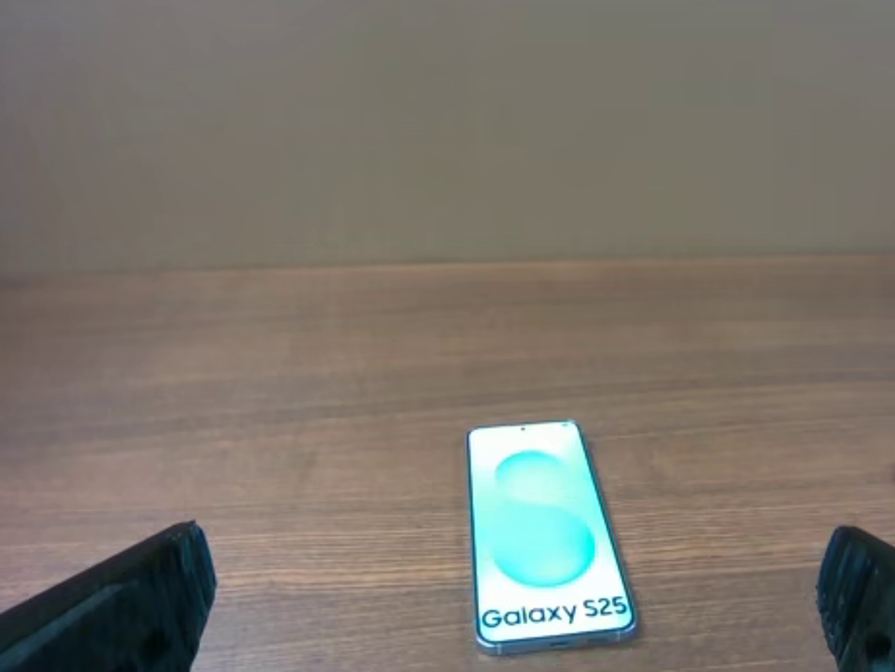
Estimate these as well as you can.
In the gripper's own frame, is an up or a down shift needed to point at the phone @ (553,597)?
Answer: It's down.
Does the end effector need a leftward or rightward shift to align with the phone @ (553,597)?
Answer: My answer: right.
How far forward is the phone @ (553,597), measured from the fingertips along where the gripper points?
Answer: Still 131 mm.
